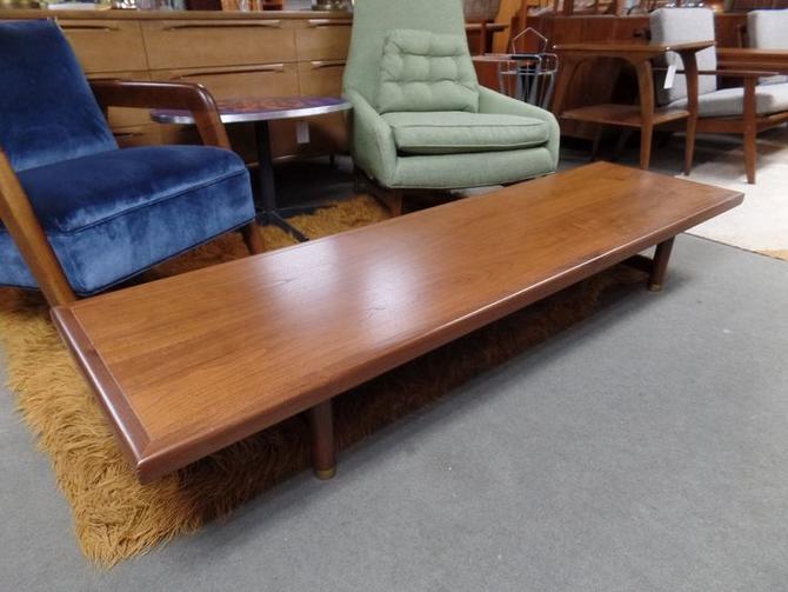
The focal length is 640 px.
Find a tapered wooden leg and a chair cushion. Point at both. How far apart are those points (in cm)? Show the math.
Tapered wooden leg: at (690, 106), depth ~ 267.7 cm
Chair cushion: at (463, 132), depth ~ 207.3 cm
Gap in the image plane ~ 104.5 cm
Depth gap = 267.7 - 207.3 = 60.4 cm
Total distance = sqrt(gap in the image plane**2 + depth gap**2) = sqrt(104.5**2 + 60.4**2) = 120.7 cm
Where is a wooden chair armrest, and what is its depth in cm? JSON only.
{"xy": [166, 101], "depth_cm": 176.3}
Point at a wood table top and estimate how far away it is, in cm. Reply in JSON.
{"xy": [354, 304], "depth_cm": 120.4}
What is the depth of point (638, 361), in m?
1.514
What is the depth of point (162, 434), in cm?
95.6
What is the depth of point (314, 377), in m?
1.048
